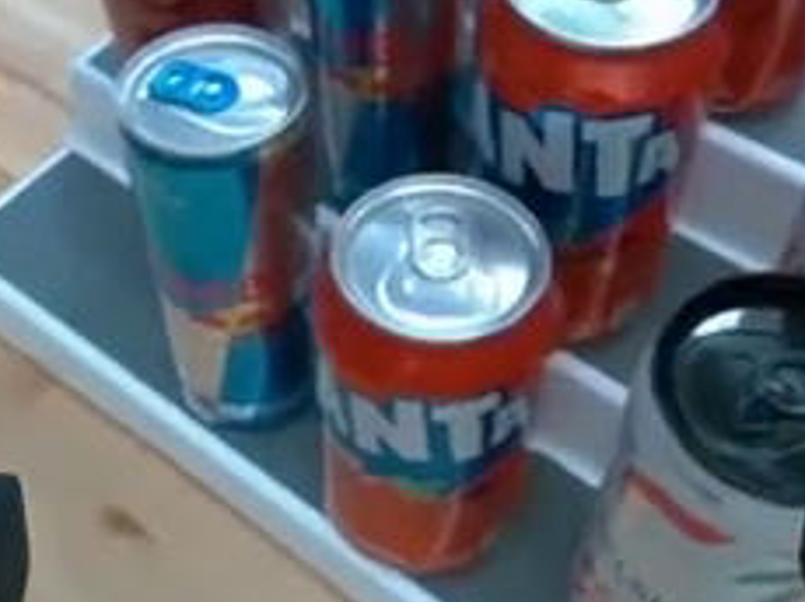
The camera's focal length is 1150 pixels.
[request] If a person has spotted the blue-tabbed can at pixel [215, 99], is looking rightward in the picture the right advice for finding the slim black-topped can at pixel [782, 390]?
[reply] Yes.
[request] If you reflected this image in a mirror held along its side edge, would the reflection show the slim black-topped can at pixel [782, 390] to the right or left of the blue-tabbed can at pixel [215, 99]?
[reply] Left.
